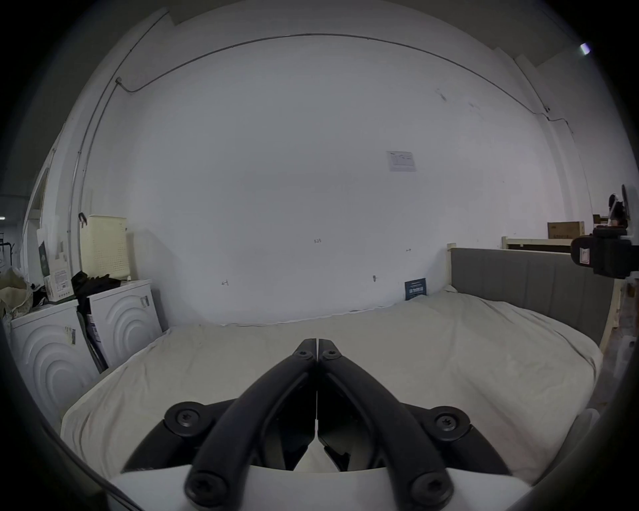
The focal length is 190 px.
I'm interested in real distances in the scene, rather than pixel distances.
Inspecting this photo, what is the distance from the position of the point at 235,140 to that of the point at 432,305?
1.682 meters

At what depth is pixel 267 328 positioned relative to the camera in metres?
0.999

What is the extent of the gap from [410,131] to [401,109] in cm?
22.6

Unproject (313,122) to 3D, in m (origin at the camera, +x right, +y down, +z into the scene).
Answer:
(-0.044, -0.948, 1.123)

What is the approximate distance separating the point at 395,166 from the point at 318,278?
37.64 inches

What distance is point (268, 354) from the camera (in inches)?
28.14

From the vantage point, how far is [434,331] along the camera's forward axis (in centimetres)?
69.0

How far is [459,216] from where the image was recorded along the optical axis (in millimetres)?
1236

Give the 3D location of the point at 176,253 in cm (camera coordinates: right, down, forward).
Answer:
(-103.8, -2.3, 112.5)

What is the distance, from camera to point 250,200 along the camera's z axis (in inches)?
44.74

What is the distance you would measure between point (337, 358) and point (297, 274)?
3.633ft

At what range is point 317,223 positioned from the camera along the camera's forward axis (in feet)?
3.847

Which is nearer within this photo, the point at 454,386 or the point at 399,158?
the point at 454,386

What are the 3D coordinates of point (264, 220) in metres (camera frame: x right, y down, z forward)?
(-0.348, -0.230, 1.151)

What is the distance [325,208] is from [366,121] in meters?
0.756

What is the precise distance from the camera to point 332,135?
114.0cm

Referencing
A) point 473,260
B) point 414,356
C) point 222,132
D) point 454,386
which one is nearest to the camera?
point 454,386

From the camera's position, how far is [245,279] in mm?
1163

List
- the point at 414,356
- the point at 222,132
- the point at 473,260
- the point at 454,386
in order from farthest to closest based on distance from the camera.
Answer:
the point at 222,132, the point at 473,260, the point at 414,356, the point at 454,386

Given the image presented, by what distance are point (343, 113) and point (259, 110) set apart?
24.46 inches

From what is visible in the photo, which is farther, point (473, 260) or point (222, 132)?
point (222, 132)

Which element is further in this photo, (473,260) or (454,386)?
(473,260)

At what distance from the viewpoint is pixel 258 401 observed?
53 millimetres
